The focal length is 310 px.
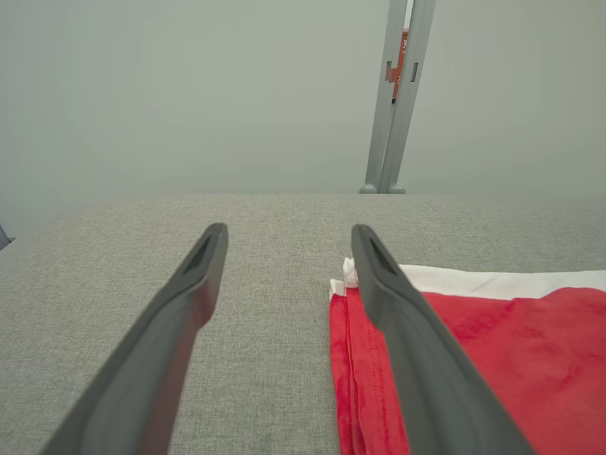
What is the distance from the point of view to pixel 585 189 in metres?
0.765

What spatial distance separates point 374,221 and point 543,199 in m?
0.257

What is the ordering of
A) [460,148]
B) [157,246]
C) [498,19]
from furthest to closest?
1. [460,148]
2. [498,19]
3. [157,246]

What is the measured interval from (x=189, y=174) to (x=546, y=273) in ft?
2.168

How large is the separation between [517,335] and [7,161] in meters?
0.983

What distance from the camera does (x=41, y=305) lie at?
9.45 inches

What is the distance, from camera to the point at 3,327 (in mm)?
222

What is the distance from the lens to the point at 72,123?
2.043 ft

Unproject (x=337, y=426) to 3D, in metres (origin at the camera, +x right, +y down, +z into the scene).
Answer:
(0.019, 0.111, 0.175)

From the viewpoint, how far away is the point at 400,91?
62.4cm

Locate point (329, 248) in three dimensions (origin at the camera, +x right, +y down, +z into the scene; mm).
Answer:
(25, 20, 307)

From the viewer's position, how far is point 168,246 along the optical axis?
0.304 metres

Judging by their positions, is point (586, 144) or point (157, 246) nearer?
point (157, 246)

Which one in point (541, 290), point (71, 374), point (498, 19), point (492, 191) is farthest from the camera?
point (492, 191)

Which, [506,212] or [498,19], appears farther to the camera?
[498,19]

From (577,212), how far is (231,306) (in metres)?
0.436

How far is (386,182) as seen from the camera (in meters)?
0.739

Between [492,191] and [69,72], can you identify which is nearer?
[69,72]

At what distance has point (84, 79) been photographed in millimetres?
576

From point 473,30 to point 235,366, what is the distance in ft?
2.240

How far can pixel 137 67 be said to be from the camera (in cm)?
57.0

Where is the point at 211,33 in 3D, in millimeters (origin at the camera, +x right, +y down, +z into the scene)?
(-171, -363, 547)

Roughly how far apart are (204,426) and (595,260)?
368 millimetres
